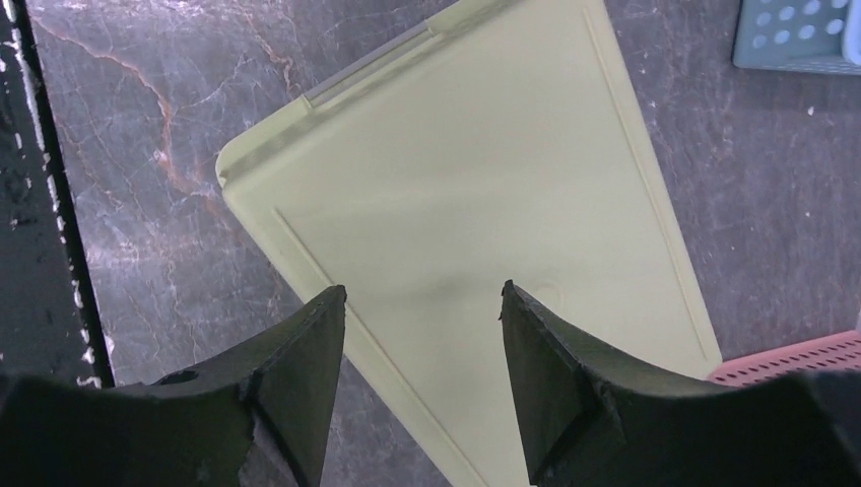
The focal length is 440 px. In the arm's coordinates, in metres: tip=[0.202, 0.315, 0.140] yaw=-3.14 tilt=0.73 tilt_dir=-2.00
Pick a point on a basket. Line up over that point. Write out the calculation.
Basket: at (796, 36)
Going straight down, the gripper lands at: (385, 257)
Offset right in the picture ≈ 0.292 m
Offset up in the picture ≈ 0.120 m
Picture right, in the arm's axes = (cos(yaw), sin(yaw)) = (cos(-3.14), sin(-3.14)) = (-1.000, -0.002)
Picture up, in the arm's axes = (-sin(yaw), cos(yaw)) = (0.002, -1.000)
Move = offset right × picture right + offset up × picture up = 0.292 × (-1.000, -0.002) + 0.120 × (0.002, -1.000) = (-0.292, -0.121) m
Goal = tip + move = (0.202, 0.315) + (-0.292, -0.121) = (-0.090, 0.194) m
Length of the move = √((-0.292)² + (-0.121)²) = 0.316 m
Lined up to begin with (within 0.02 m)? 0.316 ≥ 0.02, so no
